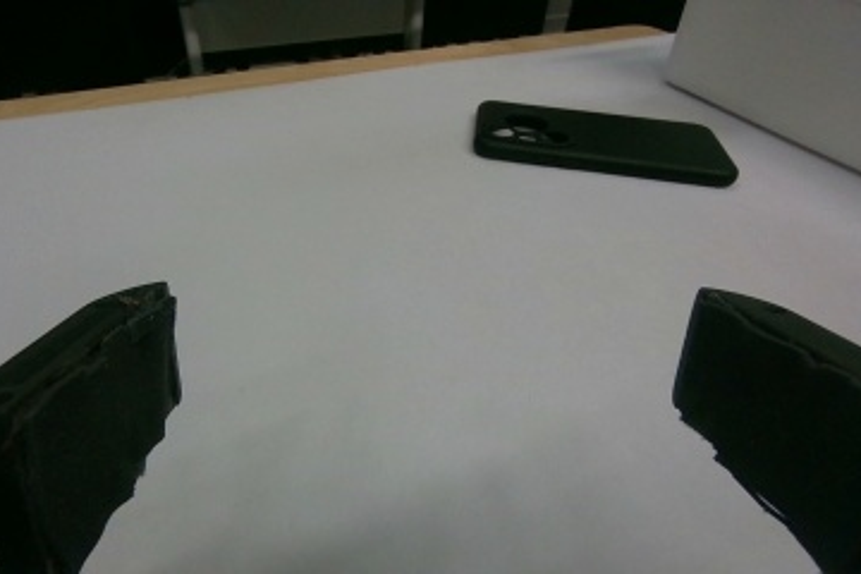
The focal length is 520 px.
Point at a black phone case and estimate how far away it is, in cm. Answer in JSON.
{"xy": [646, 149], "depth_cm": 33.4}
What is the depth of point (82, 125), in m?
0.35
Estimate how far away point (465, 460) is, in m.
0.17
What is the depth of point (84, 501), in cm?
6.6
